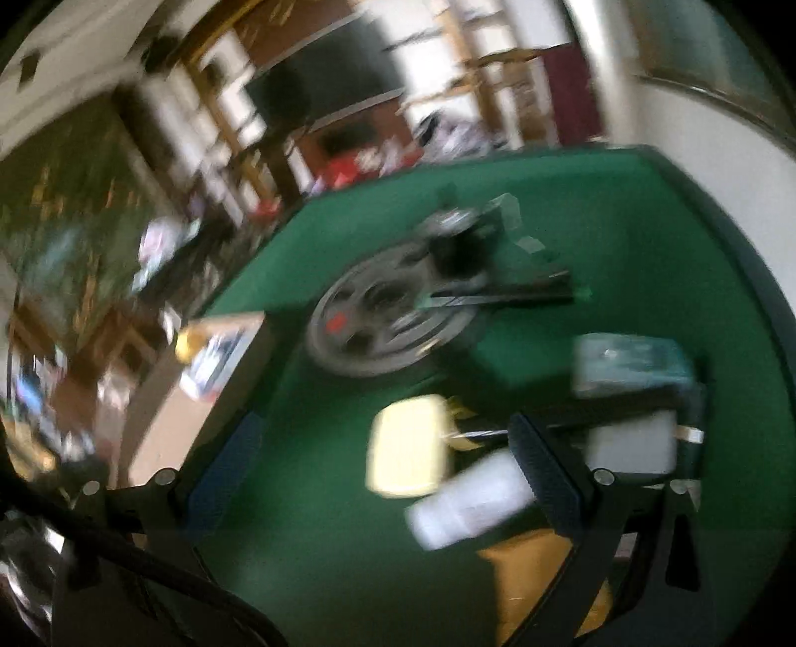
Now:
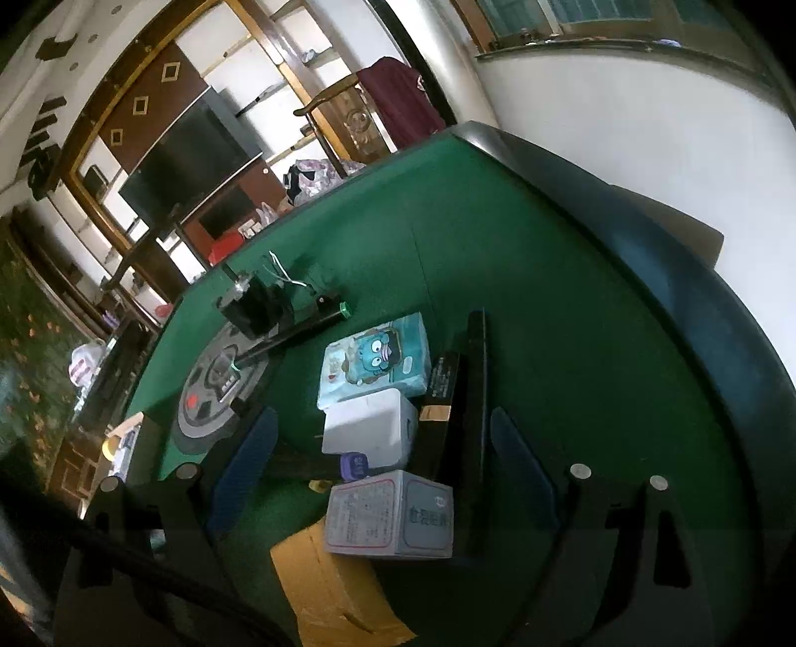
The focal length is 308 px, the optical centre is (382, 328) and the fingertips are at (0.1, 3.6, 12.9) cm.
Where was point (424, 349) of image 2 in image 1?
[686, 373]
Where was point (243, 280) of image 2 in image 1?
[460, 215]
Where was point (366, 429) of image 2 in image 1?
[657, 445]
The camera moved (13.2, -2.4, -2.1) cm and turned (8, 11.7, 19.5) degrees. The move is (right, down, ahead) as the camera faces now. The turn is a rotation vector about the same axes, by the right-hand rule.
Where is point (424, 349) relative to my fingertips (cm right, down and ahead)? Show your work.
Same point in image 1: (686, 373)
Lens distortion: too large to triangulate
Depth: about 17.5 cm
Right of the camera = (x - centre x) * depth / focal length = (424 - 382) * 17.5 / 308 = 2.4 cm
Down from the camera = (y - centre y) * depth / focal length = (349 - 328) * 17.5 / 308 = 1.2 cm
From the fingertips = (right, down, depth) - fingertips = (2.4, 1.2, 17.5) - (0.1, 3.6, 12.9) = (2.3, -2.4, 4.6) cm
Would closing now pinch that exact spot? no
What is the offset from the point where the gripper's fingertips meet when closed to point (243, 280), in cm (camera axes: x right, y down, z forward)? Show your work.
Same point in image 1: (460, 215)
Lens distortion: too large to triangulate
Depth: about 30.4 cm
Right of the camera: about -14.9 cm
Down from the camera: about -5.1 cm
From the fingertips = (right, down, depth) - fingertips = (-14.9, -5.1, 30.4) - (0.1, 3.6, 12.9) = (-15.0, -8.7, 17.5) cm
Would closing now pinch that exact spot? no
